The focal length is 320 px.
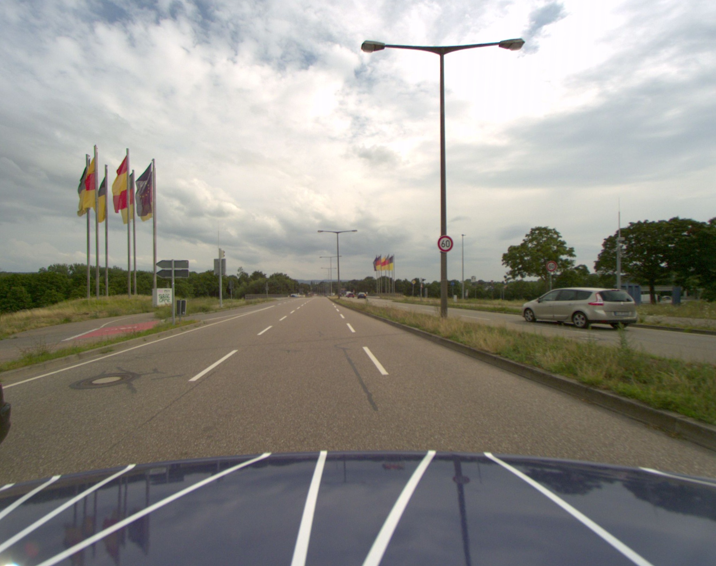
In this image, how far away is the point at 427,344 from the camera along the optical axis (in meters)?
8.83

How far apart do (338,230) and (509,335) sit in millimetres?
38731

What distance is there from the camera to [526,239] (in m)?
47.0

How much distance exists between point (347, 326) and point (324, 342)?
3.03 m

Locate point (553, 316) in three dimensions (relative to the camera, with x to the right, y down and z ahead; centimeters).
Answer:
(828, 147, 1483)

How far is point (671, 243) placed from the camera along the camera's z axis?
43.0 meters

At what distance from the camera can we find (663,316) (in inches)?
461

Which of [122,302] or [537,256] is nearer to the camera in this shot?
[122,302]

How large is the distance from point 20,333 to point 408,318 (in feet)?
70.9

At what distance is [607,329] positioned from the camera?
40.7 feet

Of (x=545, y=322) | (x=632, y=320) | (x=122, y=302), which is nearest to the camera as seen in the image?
(x=632, y=320)

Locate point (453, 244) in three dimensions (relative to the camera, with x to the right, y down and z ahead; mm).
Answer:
(3216, -1330, 11672)

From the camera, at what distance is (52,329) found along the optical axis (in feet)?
57.4

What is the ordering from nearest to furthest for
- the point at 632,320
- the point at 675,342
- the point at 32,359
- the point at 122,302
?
1. the point at 32,359
2. the point at 675,342
3. the point at 632,320
4. the point at 122,302

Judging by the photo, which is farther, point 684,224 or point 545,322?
point 684,224

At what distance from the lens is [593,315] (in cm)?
1296

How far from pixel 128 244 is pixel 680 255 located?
63.8m

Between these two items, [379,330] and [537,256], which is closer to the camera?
[379,330]

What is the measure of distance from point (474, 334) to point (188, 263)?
12979 mm

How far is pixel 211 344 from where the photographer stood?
1009cm

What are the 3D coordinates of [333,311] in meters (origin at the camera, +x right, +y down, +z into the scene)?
(-1.92, 2.00, 22.29)

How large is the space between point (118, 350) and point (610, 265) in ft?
170

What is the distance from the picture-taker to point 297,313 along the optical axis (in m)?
23.3
